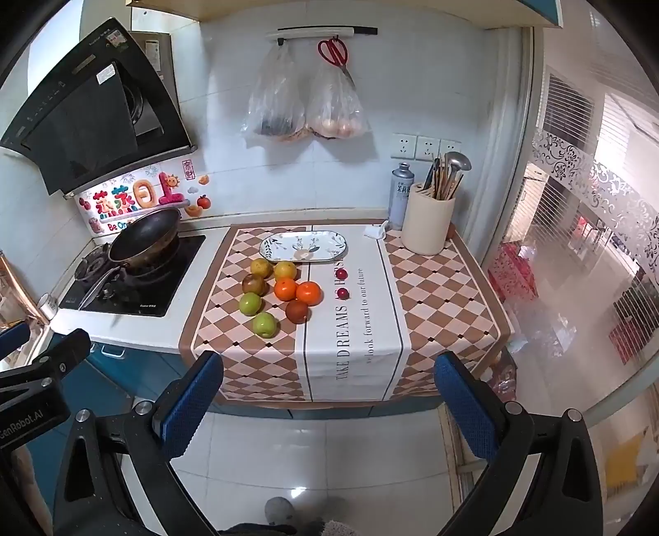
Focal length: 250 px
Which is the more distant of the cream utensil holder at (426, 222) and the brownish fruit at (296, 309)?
The cream utensil holder is the more distant one.
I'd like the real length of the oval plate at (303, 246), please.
283 millimeters, roughly.
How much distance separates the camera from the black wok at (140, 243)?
Approximately 774 millimeters.
